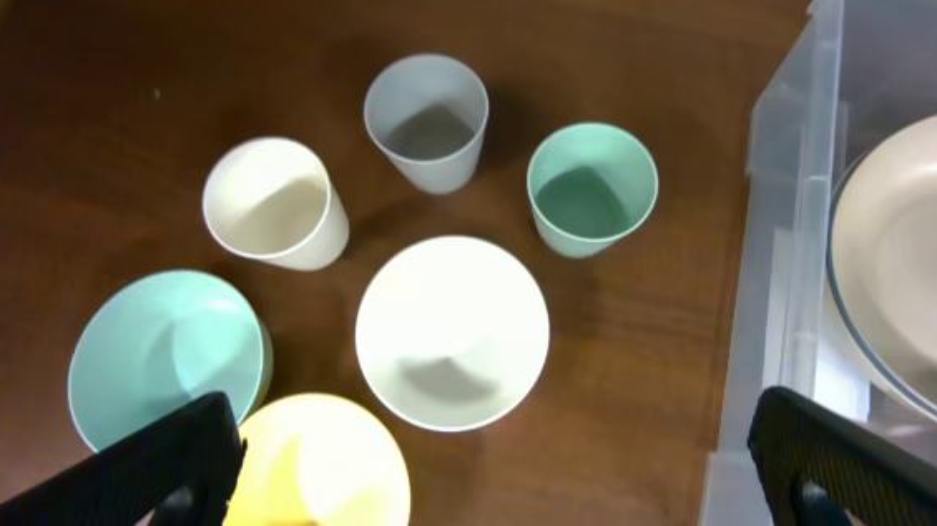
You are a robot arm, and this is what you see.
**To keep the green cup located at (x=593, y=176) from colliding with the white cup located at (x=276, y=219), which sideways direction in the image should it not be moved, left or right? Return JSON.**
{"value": "left"}

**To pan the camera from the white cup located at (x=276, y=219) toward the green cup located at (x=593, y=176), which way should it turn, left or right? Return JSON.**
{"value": "right"}

